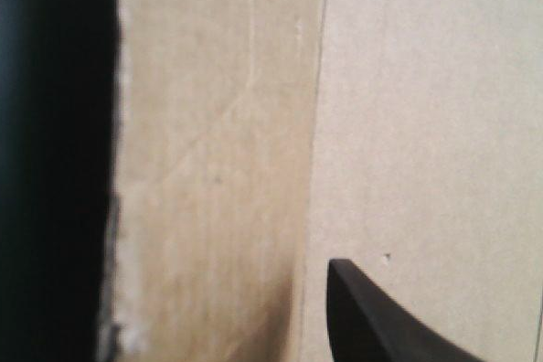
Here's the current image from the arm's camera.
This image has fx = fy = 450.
Left or right: which way must the jaws travel to line up with the box at (415, 116)?
right

How far ahead along the tool axis is the box at (415, 116) from the TCP? Answer in centimetres. No need to be exact. Number only.
8

